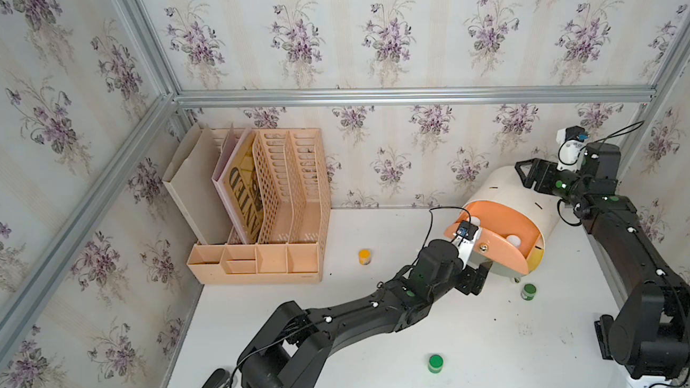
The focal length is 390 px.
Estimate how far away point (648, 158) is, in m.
1.033
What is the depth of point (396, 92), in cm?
98.7
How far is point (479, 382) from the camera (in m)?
0.882
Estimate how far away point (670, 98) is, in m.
0.959
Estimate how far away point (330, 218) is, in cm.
121.7
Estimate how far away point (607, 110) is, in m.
1.034
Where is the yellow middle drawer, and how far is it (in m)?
(537, 255), 0.913 m
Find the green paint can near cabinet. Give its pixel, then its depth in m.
(527, 293), 1.002 m
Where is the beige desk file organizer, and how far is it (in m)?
(289, 248), 1.018 m
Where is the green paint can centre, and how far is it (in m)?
(436, 361), 0.880 m
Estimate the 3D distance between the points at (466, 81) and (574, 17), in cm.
26.7
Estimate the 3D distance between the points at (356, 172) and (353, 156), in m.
0.054
